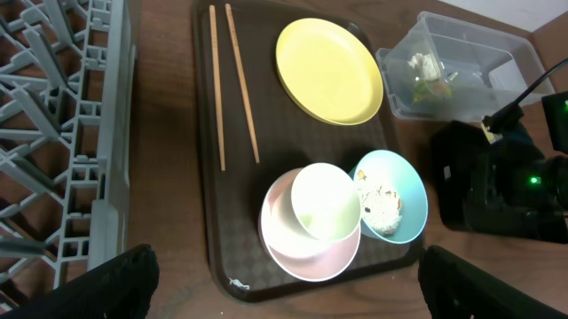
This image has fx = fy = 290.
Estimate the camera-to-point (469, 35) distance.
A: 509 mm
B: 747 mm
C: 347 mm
A
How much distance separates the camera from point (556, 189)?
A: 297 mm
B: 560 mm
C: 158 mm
A
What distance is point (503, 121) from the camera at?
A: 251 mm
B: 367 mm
B
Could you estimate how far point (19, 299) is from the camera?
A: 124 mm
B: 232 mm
B
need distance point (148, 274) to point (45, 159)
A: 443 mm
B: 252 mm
B
